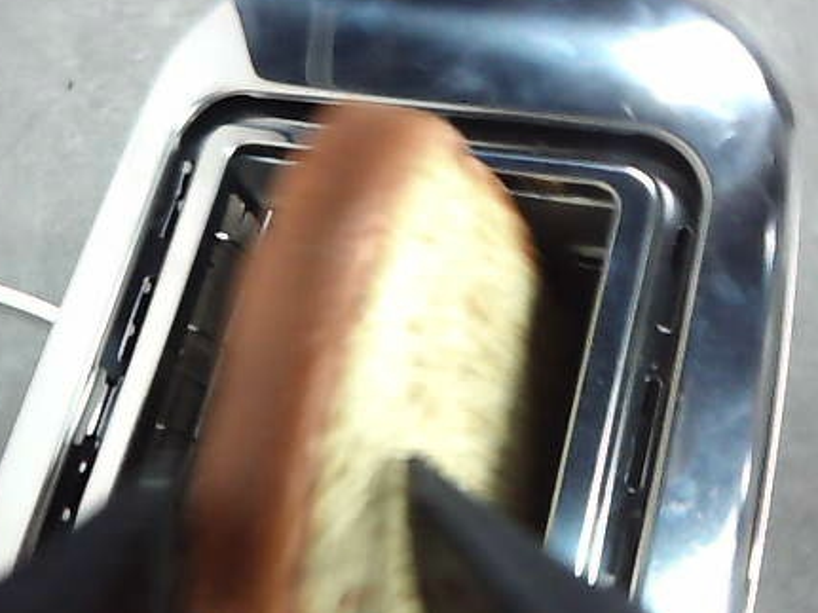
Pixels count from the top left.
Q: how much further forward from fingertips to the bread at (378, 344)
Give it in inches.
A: ~0.5 in
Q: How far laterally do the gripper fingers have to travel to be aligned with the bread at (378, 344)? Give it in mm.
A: right: 12 mm
